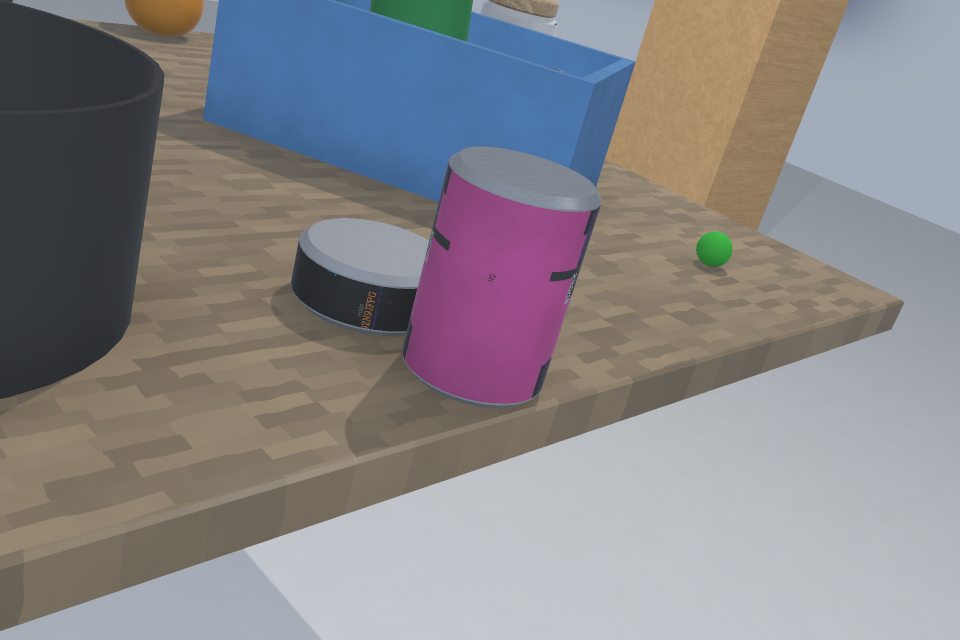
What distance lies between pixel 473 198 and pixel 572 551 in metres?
1.252

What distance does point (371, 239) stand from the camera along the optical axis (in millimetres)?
516

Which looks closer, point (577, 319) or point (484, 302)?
point (484, 302)

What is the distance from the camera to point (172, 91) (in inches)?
32.00

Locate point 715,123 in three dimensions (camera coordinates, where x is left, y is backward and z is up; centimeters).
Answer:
(-77.1, -305.4, 64.3)

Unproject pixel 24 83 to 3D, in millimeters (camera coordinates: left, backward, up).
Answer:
(228, -468, 119)

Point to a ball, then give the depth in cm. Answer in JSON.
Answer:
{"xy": [714, 249], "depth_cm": 73.2}

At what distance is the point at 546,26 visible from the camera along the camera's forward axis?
2.897 ft

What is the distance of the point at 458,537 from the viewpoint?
1.529m

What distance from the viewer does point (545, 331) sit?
1.447 ft

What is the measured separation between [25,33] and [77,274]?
0.548ft

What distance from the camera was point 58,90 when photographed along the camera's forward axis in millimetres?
466

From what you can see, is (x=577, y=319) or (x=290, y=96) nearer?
(x=577, y=319)

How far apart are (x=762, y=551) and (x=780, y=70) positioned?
187.7 cm

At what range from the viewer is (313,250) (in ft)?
1.593

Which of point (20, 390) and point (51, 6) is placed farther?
point (51, 6)

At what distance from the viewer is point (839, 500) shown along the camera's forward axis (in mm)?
1963

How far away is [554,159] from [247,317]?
29.7cm
